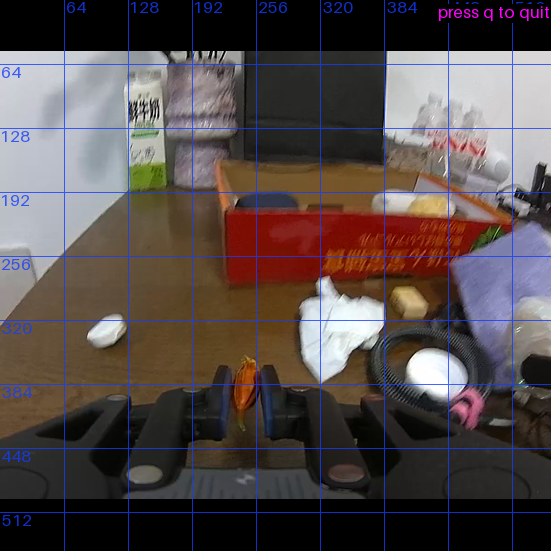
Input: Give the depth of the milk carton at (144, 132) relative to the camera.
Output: 22.3 inches
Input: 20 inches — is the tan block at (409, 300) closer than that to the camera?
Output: yes
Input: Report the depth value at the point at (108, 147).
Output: 26.0 inches
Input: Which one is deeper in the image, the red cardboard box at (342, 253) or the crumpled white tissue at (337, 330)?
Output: the red cardboard box
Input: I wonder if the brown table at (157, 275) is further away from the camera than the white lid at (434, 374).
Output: yes
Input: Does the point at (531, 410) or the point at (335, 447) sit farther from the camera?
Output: the point at (531, 410)
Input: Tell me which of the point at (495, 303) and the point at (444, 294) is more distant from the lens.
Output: the point at (444, 294)
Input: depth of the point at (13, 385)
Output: 7.0 inches
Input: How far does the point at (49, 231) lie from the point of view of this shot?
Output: 28.9 inches
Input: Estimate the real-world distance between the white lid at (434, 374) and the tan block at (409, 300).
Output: 3.6 inches
